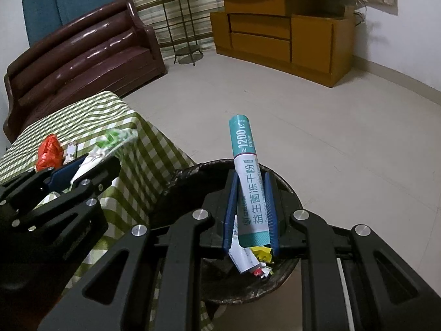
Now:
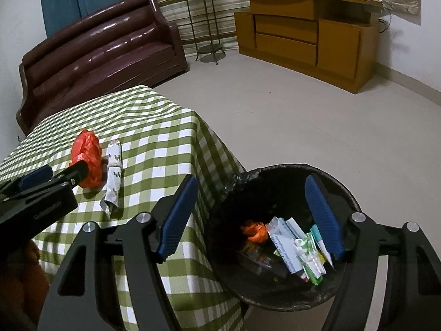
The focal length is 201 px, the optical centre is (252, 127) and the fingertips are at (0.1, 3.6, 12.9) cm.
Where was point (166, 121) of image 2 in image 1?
[113, 122]
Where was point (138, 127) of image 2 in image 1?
[92, 129]
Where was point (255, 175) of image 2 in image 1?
[196, 170]
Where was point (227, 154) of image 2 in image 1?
[175, 151]
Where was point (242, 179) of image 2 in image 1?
[183, 174]
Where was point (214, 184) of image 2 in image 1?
[166, 181]
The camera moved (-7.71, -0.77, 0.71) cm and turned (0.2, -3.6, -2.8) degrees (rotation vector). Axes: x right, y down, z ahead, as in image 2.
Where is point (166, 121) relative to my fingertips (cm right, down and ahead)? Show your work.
In image 1: (113, 122)
Lens distortion: too large to triangulate
Depth by eye ≈ 25.6 cm
Right of the camera ≈ -11.7 cm
Down from the camera ≈ -0.8 cm
Offset = (right, down, depth) - fingertips = (-11.7, -0.8, 25.6) - (0.1, 3.6, 12.9) = (-11.8, -4.4, 12.7) cm
If I closed now, would that point be between the fingertips? no
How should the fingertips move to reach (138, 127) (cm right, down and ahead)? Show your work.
In image 1: (92, 129)
Lens distortion: too large to triangulate
Depth by eye ≈ 25.5 cm
Right of the camera ≈ -16.5 cm
Down from the camera ≈ 0.0 cm
Offset = (right, down, depth) - fingertips = (-16.5, 0.0, 25.5) - (0.1, 3.6, 12.9) = (-16.6, -3.6, 12.6) cm
If I closed now, would that point be between the fingertips? no
